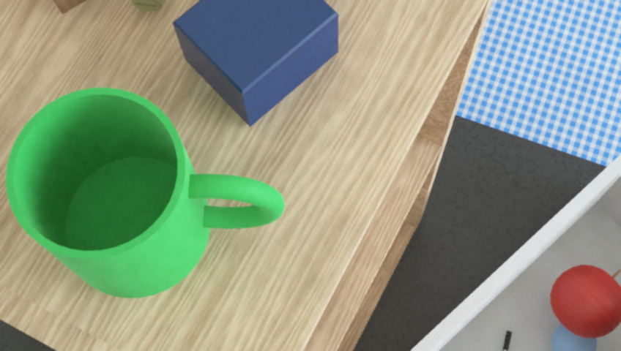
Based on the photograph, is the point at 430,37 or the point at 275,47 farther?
the point at 430,37

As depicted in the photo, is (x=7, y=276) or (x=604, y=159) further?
(x=604, y=159)

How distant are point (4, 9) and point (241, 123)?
0.135m

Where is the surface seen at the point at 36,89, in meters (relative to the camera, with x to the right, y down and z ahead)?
(-0.134, -0.042, 0.478)

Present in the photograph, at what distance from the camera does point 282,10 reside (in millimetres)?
440

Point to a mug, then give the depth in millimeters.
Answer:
[118,190], 457 millimeters

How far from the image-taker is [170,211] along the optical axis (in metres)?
0.373

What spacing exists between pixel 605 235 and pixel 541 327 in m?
0.111

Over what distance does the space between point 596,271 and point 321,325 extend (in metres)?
0.292

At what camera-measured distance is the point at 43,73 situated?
0.480m

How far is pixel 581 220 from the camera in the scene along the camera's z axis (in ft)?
3.095

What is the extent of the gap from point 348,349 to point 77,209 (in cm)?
49.0

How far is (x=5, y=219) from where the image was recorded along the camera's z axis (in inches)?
18.05

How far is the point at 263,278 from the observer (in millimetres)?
447

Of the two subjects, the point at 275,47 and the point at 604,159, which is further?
the point at 604,159

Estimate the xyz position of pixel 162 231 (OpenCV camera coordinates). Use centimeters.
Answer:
(-5.7, 2.2, 37.7)

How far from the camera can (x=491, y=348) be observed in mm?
908

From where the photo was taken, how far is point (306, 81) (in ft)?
1.562
